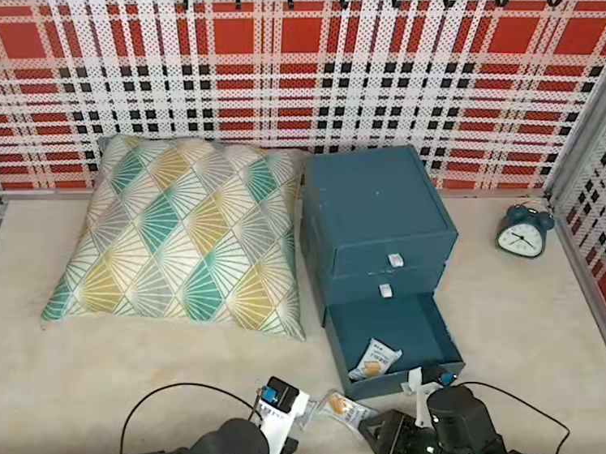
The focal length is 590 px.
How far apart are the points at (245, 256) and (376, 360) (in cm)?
27.3
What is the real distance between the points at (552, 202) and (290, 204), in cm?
59.3
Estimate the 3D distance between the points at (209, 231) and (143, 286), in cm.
13.7
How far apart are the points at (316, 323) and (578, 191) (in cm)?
64.2
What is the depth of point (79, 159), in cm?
124.1
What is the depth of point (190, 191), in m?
1.009
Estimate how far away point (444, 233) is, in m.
0.880
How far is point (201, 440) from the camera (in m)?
0.578
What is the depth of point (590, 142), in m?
1.140
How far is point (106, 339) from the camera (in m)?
1.021
